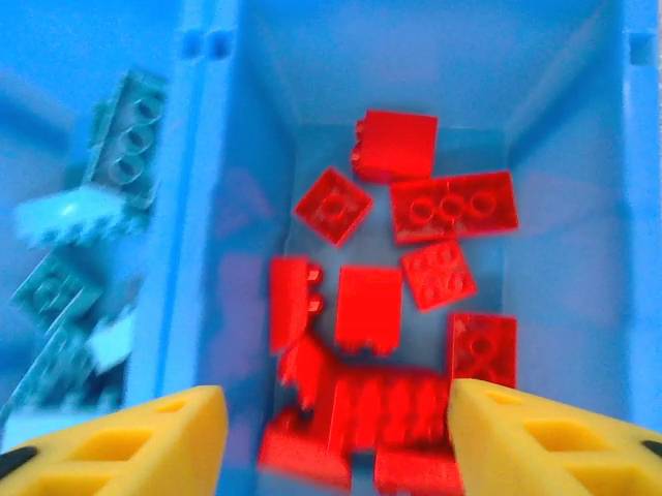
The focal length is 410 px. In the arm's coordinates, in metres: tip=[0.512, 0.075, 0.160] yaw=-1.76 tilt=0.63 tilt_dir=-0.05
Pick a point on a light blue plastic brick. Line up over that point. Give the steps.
Light blue plastic brick: pixel (84, 214)
Going straight down, the gripper lands at: (359, 359)
Offset right in the picture: about -0.149 m
Offset up in the picture: about 0.080 m
Picture right, in the arm's axes = (cos(yaw), sin(yaw)) = (cos(-1.76), sin(-1.76)) = (-0.188, -0.982)
Picture up, in the arm's axes = (-sin(yaw), cos(yaw)) = (0.982, -0.188)
Move = offset right * picture right + offset up * picture up = -0.149 * (-0.188, -0.982) + 0.080 * (0.982, -0.188) = (0.107, 0.131) m
New position = tip + move = (0.512, 0.075) + (0.107, 0.131) = (0.619, 0.206) m
Distance to move = sqrt(0.107^2 + 0.131^2) = 0.169 m
Lined up already (within 0.02 m)? 0.169 >= 0.02, so no
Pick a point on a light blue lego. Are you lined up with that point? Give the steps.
Light blue lego: pixel (125, 133)
Going straight down, the gripper lands at: (359, 359)
Offset right in the picture: about -0.115 m
Offset up in the picture: about 0.116 m
Picture right, in the arm's axes = (cos(yaw), sin(yaw)) = (cos(-1.76), sin(-1.76)) = (-0.188, -0.982)
Picture up, in the arm's axes = (-sin(yaw), cos(yaw)) = (0.982, -0.188)
Move = offset right * picture right + offset up * picture up = -0.115 * (-0.188, -0.982) + 0.116 * (0.982, -0.188) = (0.136, 0.091) m
New position = tip + move = (0.512, 0.075) + (0.136, 0.091) = (0.648, 0.166) m
Distance to move = sqrt(0.136^2 + 0.091^2) = 0.164 m
Lined up (within 0.02 m)? 0.164 >= 0.02, so no
